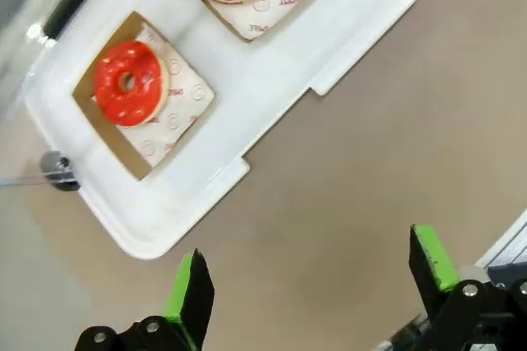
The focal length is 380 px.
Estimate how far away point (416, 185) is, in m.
0.361
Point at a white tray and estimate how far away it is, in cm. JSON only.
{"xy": [257, 78], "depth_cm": 37.9}
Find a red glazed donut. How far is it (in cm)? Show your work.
Pixel: (131, 74)
Opposite edges: (131, 41), (131, 125)
Size in the image = 125 − 41 = 84 px
Real size ≈ 9.0 cm
Depth = focal length × real size / size in the image = 380 × 9.0 / 84 = 40.7 cm
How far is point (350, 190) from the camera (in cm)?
37.4
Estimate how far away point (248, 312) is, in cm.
39.9
